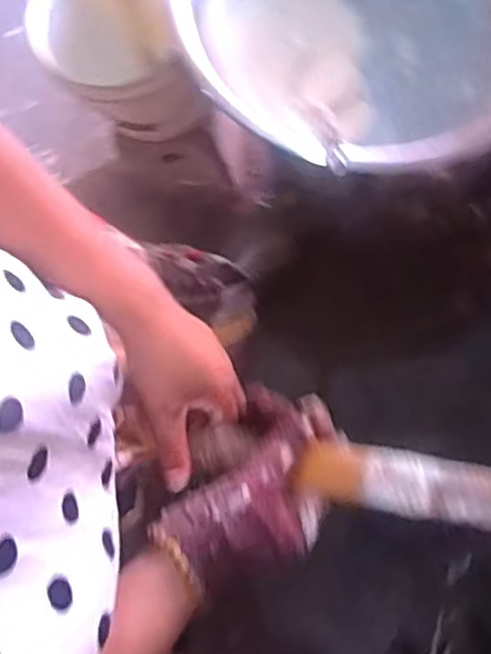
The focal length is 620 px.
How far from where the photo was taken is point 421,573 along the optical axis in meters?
1.37

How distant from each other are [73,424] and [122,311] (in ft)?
0.36

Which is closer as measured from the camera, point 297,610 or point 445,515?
point 445,515

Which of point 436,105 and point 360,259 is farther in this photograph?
point 360,259

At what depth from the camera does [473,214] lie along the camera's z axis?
1.33 m

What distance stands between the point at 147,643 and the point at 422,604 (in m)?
1.06

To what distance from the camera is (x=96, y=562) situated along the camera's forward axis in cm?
38.0

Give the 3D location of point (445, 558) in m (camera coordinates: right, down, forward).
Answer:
(0.409, 0.447, 1.368)

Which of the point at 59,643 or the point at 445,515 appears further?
the point at 445,515

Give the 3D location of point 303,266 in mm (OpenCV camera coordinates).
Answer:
(138, -152, 1468)

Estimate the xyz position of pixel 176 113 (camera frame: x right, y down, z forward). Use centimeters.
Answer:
(-11.1, -34.4, 95.6)

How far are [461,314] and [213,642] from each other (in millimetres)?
829

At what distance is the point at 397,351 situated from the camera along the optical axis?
4.784 ft

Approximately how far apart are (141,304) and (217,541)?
6.29 inches

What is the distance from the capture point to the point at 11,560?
1.058 ft

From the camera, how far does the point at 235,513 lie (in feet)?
1.44

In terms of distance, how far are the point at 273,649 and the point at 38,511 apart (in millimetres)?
1170

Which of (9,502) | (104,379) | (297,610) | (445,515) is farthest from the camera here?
(297,610)

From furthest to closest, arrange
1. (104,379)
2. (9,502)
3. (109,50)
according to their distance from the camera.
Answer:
1. (109,50)
2. (104,379)
3. (9,502)

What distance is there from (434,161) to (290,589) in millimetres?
1001

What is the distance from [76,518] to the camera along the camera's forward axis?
36.7 cm

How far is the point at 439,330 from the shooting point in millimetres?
1424

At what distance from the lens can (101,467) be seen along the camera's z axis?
1.320 feet
